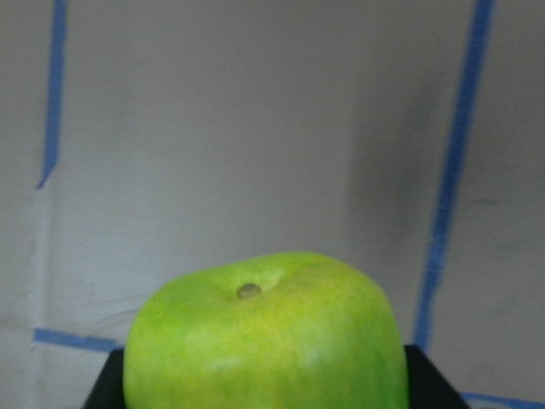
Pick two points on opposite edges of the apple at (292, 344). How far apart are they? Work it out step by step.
True size: about 8.3 cm
Opposite edges: (126, 344), (401, 344)
Size in pixels = 401 - 126 = 275 px
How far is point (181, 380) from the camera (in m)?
0.123
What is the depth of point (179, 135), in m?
0.282
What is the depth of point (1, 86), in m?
0.297
